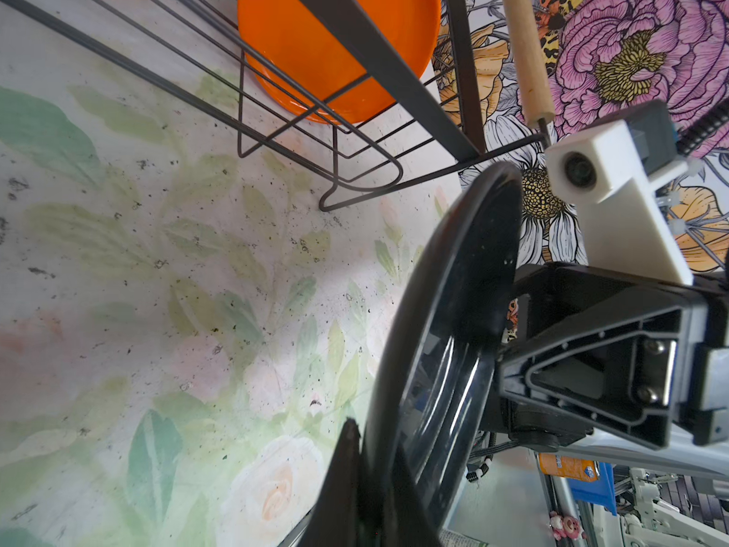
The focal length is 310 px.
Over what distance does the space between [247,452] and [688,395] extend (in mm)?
243

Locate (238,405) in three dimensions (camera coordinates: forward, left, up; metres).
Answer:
(0.212, 0.085, -0.083)

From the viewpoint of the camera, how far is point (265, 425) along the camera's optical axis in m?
0.224

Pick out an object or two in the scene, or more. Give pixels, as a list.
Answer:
- orange plate (321,62)

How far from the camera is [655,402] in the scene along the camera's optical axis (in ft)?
0.439

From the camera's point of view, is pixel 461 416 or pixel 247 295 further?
pixel 247 295

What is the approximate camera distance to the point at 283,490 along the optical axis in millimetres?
228

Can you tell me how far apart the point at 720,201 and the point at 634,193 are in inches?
21.82

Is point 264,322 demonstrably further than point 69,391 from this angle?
Yes

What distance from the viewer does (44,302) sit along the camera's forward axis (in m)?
0.148

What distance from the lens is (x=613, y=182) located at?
14.5cm

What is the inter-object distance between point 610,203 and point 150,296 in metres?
0.260

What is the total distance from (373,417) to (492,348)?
112mm

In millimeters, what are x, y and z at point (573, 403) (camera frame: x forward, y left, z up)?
(144, -98, -57)

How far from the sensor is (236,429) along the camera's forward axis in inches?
8.21

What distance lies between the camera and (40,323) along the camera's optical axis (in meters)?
0.146

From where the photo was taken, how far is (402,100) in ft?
0.489

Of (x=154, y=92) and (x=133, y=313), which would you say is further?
(x=154, y=92)
